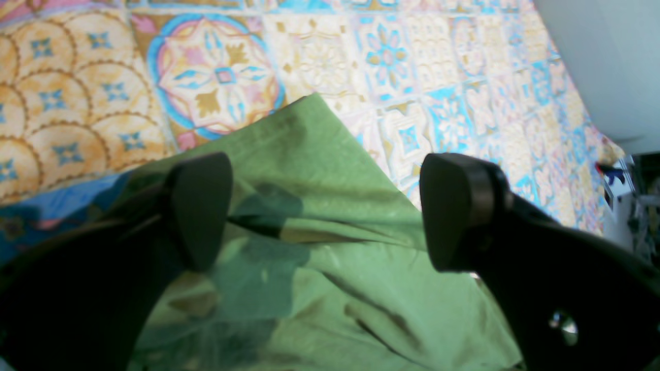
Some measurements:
| the spot at pixel (x=132, y=60) camera range | 0.163 m |
| the spot at pixel (x=453, y=188) camera distance | 0.078 m |
| front-most of the spot at pixel (x=172, y=89), the spot at pixel (x=287, y=111) | The spot at pixel (x=172, y=89) |
| depth of the spot at pixel (x=126, y=131) | 0.159 m |
| dist the spot at pixel (x=111, y=78) to the spot at pixel (x=132, y=60) | 0.016 m |
| dist the spot at pixel (x=287, y=111) to the spot at pixel (x=172, y=89) | 0.075 m |
| range the spot at pixel (x=120, y=168) to the spot at pixel (x=126, y=131) | 0.022 m |
| lens-to-spot at pixel (x=111, y=78) distance | 0.157 m |
